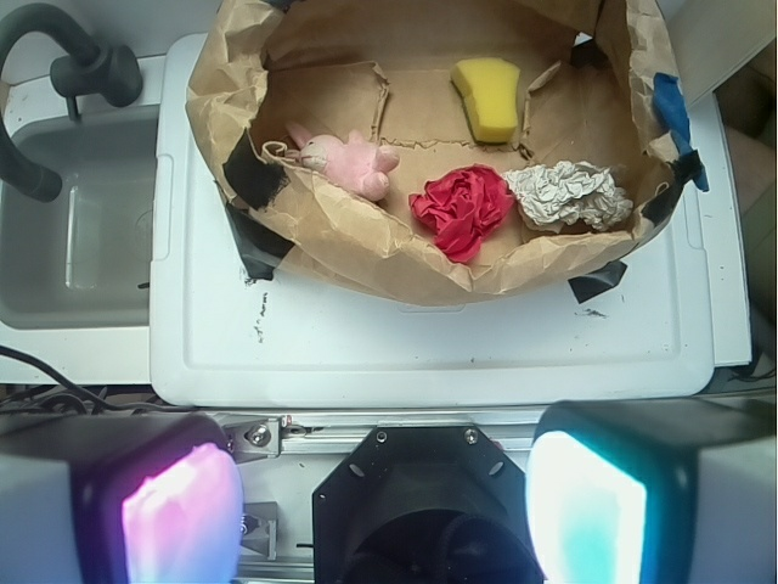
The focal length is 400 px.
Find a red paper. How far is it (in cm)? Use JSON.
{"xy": [462, 207], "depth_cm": 24.0}
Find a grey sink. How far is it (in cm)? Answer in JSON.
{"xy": [73, 232], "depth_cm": 31.9}
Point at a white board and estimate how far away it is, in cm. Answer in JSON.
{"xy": [426, 347], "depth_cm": 28.1}
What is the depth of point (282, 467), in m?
0.277
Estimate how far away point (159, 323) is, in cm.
29.0
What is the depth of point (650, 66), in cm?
18.8
